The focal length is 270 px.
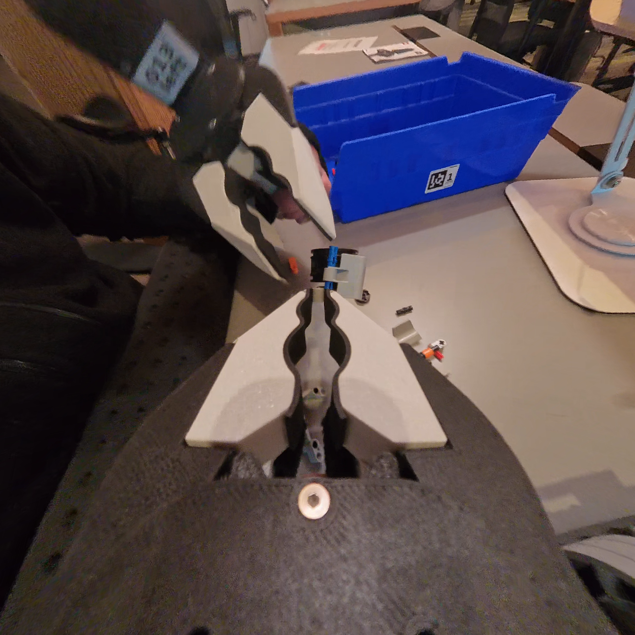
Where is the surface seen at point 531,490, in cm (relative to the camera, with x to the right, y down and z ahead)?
(4.4, 3.6, 5.5)

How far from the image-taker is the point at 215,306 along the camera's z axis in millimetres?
274

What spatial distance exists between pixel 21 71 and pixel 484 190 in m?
0.772

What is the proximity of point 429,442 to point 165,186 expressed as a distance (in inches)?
14.23

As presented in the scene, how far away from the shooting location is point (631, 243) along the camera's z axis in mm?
276

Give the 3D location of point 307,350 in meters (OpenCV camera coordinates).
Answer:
(-0.010, 0.031, 0.252)

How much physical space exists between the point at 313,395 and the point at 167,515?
0.569 ft

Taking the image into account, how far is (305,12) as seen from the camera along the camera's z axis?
1.280m

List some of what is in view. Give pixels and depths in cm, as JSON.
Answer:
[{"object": "blue bin", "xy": [429, 137], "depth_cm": 28.7}, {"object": "black pin", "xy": [404, 310], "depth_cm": 26.3}, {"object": "orange pin", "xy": [433, 351], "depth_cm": 22.7}, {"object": "grey panel", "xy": [406, 331], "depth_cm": 23.8}]

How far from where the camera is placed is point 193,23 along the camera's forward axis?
1.774m

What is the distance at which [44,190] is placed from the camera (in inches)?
9.72

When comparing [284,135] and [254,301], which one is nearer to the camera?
[284,135]

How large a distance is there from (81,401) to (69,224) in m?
0.195

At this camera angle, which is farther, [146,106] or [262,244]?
[146,106]

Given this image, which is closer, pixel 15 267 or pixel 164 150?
pixel 15 267

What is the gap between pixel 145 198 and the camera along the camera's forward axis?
1.019 ft

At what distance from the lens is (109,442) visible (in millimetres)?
198

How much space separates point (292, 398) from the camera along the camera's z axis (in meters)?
0.074
